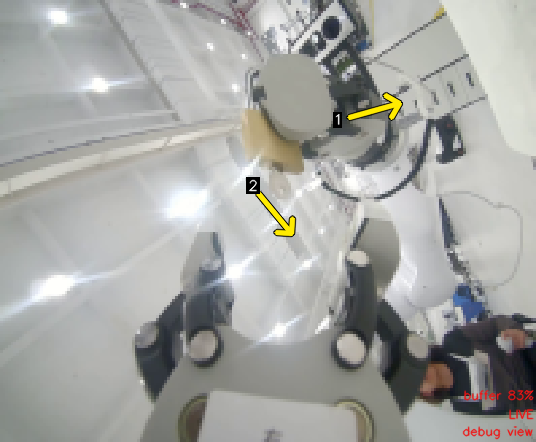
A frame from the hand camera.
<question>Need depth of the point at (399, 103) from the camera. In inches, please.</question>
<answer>Depth: 68.3 inches.</answer>
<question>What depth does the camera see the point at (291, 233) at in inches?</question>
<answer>I'd estimate 157.2 inches.</answer>
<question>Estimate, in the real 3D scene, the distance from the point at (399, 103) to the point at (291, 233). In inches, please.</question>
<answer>My estimate is 108.3 inches.</answer>
